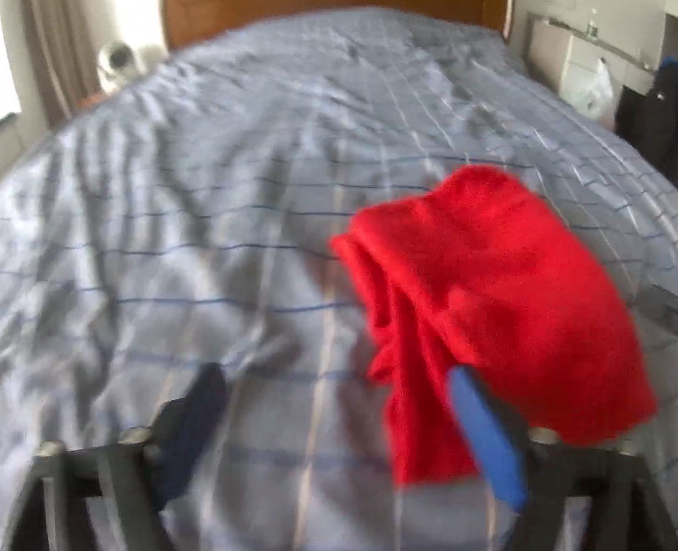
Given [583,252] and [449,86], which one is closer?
[583,252]

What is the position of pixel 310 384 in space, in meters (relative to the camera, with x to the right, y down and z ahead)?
(-0.016, 0.061, 0.180)

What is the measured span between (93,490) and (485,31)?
1.746m

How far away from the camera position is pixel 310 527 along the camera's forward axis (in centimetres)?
12.3

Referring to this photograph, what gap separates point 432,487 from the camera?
0.446ft

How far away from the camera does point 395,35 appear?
3.172 feet

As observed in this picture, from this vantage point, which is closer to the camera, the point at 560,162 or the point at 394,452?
the point at 394,452

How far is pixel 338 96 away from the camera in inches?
21.21

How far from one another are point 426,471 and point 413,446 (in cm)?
1.5

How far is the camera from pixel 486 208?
0.258 m

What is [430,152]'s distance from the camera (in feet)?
1.205

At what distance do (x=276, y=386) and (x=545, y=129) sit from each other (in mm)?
610

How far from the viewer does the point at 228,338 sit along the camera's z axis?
0.197 m

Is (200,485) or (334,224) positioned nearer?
(200,485)

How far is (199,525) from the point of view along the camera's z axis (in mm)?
119

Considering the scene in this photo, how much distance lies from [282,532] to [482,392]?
0.114 m

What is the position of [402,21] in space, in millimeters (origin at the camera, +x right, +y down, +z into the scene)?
(254, -1010, 1016)

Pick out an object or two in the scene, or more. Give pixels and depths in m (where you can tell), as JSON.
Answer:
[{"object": "crumpled red garment", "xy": [495, 300], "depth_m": 0.167}, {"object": "white plastic bag", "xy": [595, 89]}, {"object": "wrinkled grey-blue checked duvet", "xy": [212, 203], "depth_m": 0.301}]
